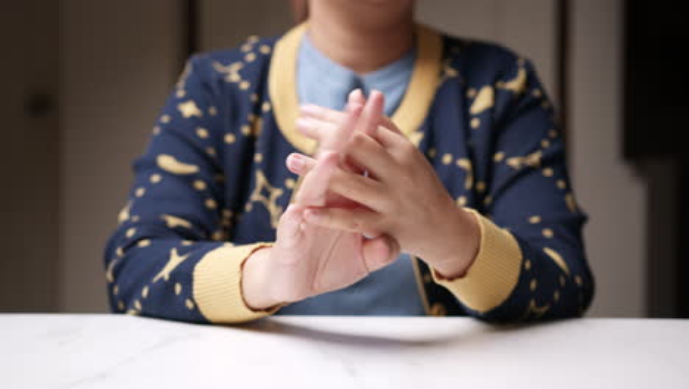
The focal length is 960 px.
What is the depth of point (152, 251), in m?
1.029
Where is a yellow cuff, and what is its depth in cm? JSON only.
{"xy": [488, 270], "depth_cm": 92.5}
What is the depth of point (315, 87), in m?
1.183
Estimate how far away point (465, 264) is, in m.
0.920
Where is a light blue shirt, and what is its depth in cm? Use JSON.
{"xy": [333, 95], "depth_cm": 117.0}
